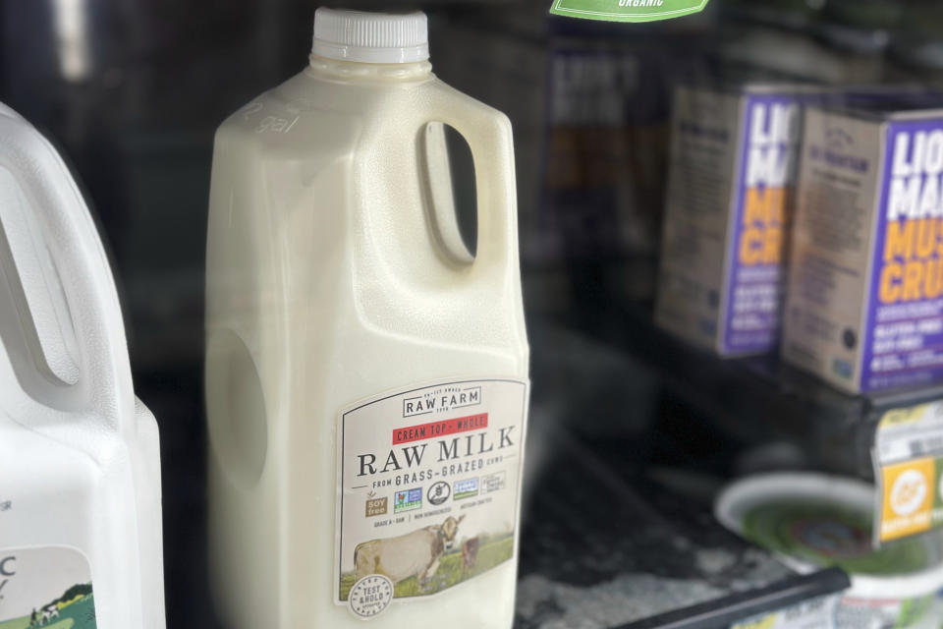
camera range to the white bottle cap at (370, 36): 22.8 in.
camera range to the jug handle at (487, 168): 23.5 in.
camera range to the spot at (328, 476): 23.7 in.
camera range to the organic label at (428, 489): 24.5 in.
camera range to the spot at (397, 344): 23.3 in.
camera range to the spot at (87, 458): 21.6 in.
